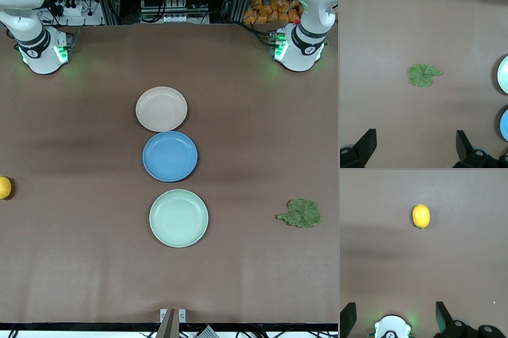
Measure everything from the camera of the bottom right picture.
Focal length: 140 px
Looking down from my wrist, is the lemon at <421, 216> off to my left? Nope
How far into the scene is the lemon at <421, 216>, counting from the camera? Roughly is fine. The camera is 48 cm from the lemon at <421, 216>.
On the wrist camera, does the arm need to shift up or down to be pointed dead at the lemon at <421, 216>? Nudge it up.
